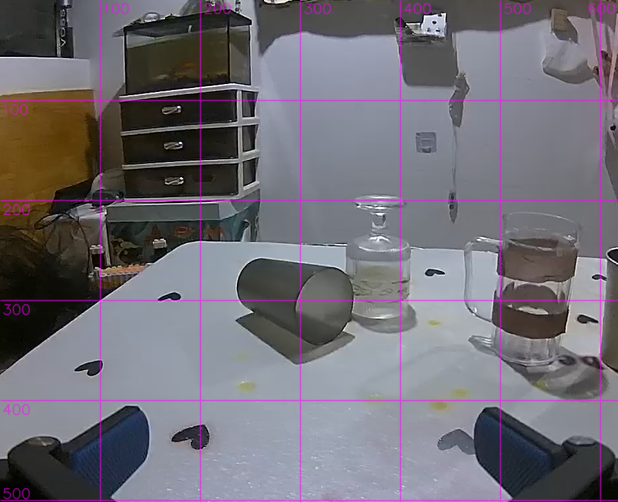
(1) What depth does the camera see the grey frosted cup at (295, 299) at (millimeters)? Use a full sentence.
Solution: The camera is separated from the grey frosted cup at (295, 299) by 442 millimeters.
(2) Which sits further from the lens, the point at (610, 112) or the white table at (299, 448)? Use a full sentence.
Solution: Comparing the point at (610, 112) and the white table at (299, 448), the more distant object is the point at (610, 112).
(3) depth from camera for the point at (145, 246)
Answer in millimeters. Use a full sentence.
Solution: The estimated depth of the point at (145, 246) from the camera is 1188 millimeters.
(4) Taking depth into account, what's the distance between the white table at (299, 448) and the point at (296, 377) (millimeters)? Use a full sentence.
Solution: The straight-line distance between the white table at (299, 448) and the point at (296, 377) is 96 millimeters.
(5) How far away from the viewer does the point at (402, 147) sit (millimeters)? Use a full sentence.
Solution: From where the picture was taken, the point at (402, 147) is about 1311 millimeters away.
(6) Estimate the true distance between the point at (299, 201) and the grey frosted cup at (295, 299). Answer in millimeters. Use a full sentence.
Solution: Between the point at (299, 201) and the grey frosted cup at (295, 299), the distance is 985 millimeters.
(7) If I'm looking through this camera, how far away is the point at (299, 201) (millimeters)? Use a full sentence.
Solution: Looking through the camera, the point at (299, 201) is about 1409 millimeters away.
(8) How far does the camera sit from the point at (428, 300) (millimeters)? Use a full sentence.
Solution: As far as I can tell, the point at (428, 300) is 568 millimeters from the camera.
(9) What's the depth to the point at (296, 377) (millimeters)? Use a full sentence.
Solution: The distance from the camera to the point at (296, 377) is 412 millimeters.
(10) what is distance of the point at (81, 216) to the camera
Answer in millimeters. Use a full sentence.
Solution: The point at (81, 216) has a depth from the camera of 1184 millimeters.
